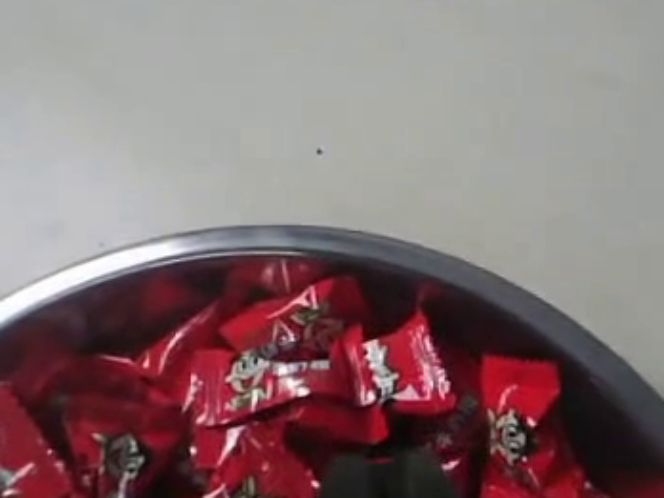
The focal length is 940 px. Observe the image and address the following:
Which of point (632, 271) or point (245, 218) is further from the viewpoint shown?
point (245, 218)

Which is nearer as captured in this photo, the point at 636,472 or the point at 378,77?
the point at 636,472

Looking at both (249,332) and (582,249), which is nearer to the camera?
(249,332)

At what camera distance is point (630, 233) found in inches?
10.18

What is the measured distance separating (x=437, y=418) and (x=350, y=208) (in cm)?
7.9

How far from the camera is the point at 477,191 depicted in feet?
0.899

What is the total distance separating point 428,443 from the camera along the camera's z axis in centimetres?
22.4

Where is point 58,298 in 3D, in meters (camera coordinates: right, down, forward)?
(-0.068, 0.012, 0.240)

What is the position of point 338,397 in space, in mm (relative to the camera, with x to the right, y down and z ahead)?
(2, 34, 217)

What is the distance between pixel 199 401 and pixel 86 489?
0.105 feet

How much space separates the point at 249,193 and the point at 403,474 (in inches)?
7.46

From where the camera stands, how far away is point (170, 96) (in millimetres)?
312

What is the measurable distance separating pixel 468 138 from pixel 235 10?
3.83 inches

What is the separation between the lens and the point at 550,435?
0.205 meters

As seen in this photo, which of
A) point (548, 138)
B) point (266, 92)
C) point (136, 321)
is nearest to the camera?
point (136, 321)

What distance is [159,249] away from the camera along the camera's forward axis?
0.789ft

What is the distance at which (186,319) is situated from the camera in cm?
25.1

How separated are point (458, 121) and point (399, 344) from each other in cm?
9.1

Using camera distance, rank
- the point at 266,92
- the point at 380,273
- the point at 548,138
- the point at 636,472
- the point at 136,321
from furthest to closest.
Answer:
the point at 266,92
the point at 548,138
the point at 136,321
the point at 380,273
the point at 636,472

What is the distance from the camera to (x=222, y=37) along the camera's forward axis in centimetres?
32.1

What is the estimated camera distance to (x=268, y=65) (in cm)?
31.1

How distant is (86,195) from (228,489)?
12.3 cm

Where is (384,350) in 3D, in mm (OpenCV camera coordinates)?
(13, 24, 225)
